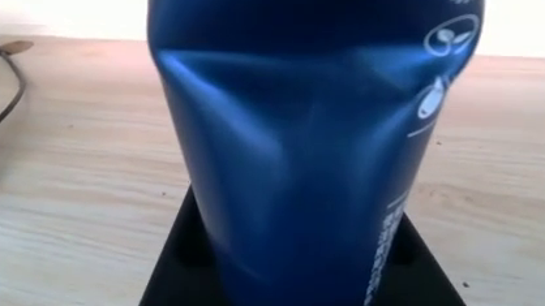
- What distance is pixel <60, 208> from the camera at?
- 30.2 centimeters
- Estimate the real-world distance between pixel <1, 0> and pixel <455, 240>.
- 61.0 centimeters
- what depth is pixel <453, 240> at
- 27.2 centimeters
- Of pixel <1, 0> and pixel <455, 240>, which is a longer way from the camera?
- Pixel <1, 0>
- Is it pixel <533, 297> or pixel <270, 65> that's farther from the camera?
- Pixel <533, 297>
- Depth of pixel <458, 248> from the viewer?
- 26.7 centimeters
